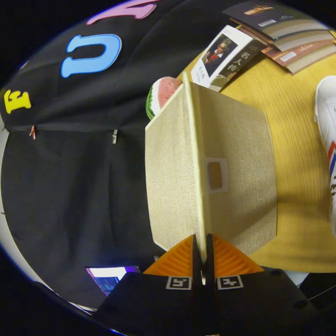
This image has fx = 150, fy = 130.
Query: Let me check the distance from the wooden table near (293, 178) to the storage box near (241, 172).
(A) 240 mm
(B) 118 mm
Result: B
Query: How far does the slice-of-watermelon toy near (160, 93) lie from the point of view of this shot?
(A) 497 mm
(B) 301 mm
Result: A
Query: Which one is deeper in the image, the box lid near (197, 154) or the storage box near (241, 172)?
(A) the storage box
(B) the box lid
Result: A
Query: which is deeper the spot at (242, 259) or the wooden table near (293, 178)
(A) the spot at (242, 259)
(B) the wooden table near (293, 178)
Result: B
